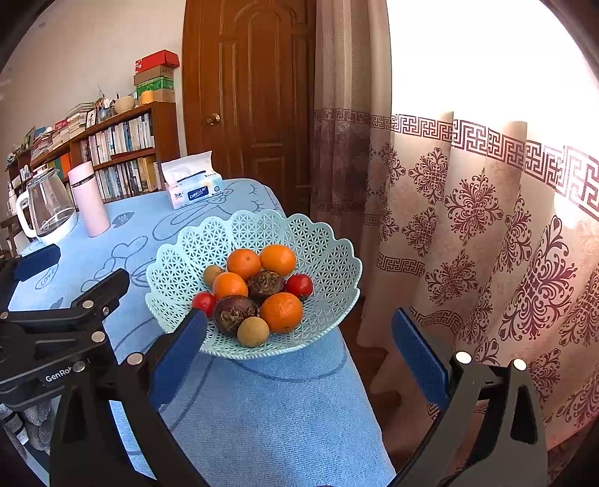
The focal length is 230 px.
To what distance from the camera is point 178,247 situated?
9.71 inches

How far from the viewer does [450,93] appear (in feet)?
1.192

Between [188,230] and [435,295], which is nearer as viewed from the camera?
[188,230]

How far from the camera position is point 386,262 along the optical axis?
2.145ft

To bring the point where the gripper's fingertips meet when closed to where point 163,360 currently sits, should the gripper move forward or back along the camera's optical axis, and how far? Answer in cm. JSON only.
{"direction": "back", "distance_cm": 6.6}

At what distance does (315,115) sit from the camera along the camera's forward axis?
94.7cm

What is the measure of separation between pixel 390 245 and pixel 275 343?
1.734 feet

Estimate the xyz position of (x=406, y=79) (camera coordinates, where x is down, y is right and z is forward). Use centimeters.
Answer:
(-45.0, 29.6, 45.3)

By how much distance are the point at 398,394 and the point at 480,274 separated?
540 millimetres

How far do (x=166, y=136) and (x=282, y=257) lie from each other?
123.3 cm

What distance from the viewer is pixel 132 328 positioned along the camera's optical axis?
7.69 inches

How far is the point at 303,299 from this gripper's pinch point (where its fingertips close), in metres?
0.113

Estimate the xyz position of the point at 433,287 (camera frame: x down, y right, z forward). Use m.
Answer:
(0.086, 0.275, 0.401)

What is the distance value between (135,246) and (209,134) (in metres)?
1.104

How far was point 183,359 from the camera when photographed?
7.8cm

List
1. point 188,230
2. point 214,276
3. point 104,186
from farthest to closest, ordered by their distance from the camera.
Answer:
point 104,186
point 188,230
point 214,276

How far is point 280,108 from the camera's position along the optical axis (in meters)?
1.130

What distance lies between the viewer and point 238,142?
1.220 metres

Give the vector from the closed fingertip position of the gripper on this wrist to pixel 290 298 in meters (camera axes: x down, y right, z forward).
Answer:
(0.010, -0.007, 0.069)

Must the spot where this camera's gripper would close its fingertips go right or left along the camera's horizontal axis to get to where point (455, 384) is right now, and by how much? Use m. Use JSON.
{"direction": "right", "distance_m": 0.050}

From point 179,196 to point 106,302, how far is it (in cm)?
40.0

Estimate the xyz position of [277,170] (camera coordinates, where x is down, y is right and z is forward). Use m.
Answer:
(-0.443, -0.116, 1.313)

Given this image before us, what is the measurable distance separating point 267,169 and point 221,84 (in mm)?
601

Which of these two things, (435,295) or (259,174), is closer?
(435,295)

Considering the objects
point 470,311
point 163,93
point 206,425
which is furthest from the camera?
point 163,93

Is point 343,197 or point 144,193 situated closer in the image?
point 343,197

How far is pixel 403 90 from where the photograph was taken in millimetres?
474
